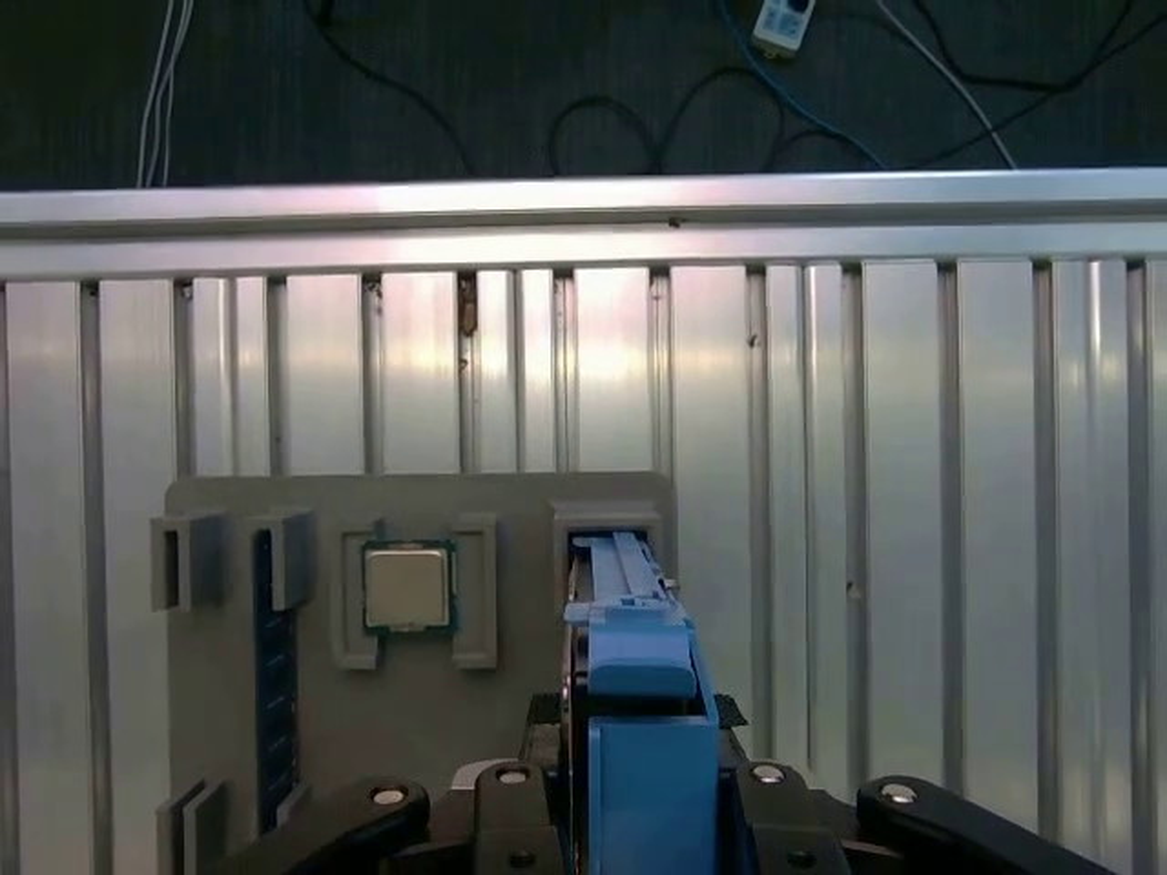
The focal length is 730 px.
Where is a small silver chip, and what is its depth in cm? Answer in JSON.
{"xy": [407, 575], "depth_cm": 27.9}
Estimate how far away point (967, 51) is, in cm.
113.3
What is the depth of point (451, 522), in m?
0.29
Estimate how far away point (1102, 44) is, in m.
1.13
